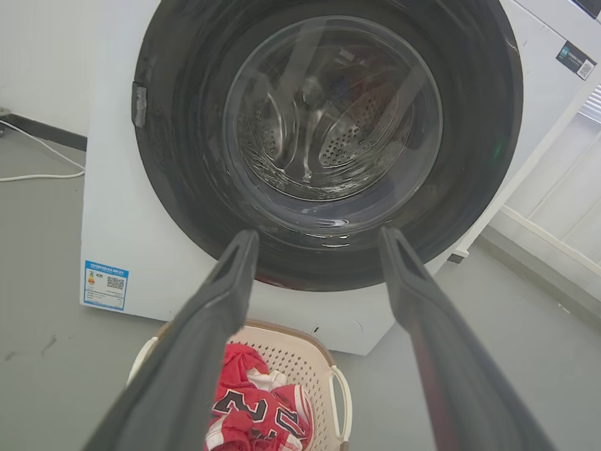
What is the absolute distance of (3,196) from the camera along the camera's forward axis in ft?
2.569

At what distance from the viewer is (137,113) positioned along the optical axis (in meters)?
0.370

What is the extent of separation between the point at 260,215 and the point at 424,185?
257 mm

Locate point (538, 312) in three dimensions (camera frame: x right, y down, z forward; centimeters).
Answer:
(108.3, 40.3, 128.9)

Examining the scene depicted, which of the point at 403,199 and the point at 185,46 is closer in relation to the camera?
the point at 185,46

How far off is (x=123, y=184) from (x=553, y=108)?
0.642 metres

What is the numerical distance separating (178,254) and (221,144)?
211 mm

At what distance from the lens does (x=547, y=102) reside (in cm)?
40.2

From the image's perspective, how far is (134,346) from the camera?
1.983ft

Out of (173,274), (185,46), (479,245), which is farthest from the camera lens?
(479,245)

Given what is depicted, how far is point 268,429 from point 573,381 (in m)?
1.179

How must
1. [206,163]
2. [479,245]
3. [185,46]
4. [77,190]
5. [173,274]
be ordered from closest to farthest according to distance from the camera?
[185,46] < [206,163] < [173,274] < [77,190] < [479,245]

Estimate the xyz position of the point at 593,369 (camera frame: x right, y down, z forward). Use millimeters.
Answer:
(1165, 582, 1081)

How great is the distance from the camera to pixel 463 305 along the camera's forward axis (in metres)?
1.132

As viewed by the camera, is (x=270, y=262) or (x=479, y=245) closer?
(x=270, y=262)

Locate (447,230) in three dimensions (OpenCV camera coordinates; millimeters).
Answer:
(233, 9, 467)

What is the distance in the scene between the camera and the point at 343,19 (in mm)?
346

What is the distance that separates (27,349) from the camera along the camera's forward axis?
54.1 centimetres

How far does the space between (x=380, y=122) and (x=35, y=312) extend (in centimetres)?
69.6

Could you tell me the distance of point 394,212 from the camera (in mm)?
486

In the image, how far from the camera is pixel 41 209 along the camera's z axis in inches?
31.26

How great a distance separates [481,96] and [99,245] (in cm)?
61.0

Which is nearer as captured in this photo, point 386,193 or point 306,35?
point 306,35
